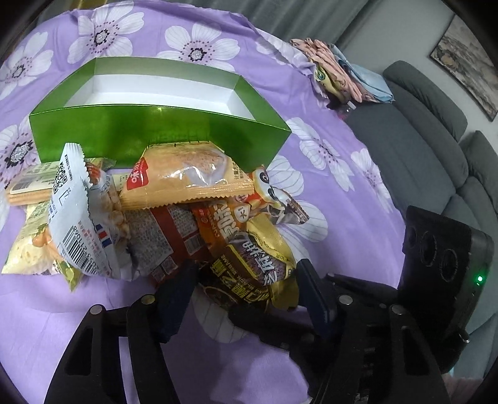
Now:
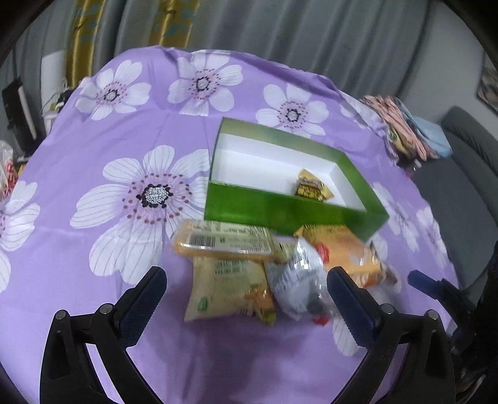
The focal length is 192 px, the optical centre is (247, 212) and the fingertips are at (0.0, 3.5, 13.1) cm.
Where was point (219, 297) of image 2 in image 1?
[16, 246]
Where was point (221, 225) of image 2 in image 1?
[51, 164]
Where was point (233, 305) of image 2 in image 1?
[26, 255]
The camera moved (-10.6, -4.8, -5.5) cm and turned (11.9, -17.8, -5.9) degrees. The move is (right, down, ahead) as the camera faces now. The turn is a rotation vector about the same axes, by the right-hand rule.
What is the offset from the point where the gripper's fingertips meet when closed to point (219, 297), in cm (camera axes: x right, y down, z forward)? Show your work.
Match in image 1: (16, 246)
Lens distortion: too large to triangulate
Depth by eye: about 14.3 cm
Right of the camera: about -2.2 cm
Down from the camera: about 6.9 cm
From the fingertips = (right, down, depth) - fingertips = (-2.2, 6.9, 14.3) - (0.0, 3.5, 13.1) = (-2.2, 3.4, 1.2) cm
If I closed now, would that point be between the fingertips? no
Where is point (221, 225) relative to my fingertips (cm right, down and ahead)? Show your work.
Match in image 1: (51, 164)
Lens distortion: too large to triangulate
Depth by eye: about 21.3 cm
Right of the camera = (x - centre x) * depth / focal length = (221 - 247) * 21.3 / 192 = -2.9 cm
Down from the camera = (y - centre y) * depth / focal length = (225 - 212) * 21.3 / 192 = 1.4 cm
From the fingertips = (right, down, depth) - fingertips = (-2.9, 1.4, 21.3) - (0.0, 3.5, 13.1) = (-2.9, -2.1, 8.2) cm
If I closed now, would that point be between the fingertips? no
